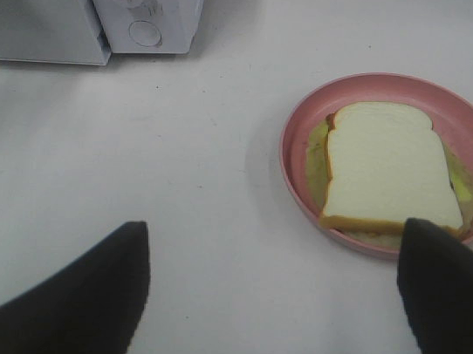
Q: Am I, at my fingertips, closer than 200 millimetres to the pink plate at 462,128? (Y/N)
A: N.
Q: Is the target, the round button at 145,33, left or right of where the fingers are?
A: Left.
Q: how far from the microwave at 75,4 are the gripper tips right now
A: 448 millimetres.
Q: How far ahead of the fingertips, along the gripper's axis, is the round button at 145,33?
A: 412 millimetres.
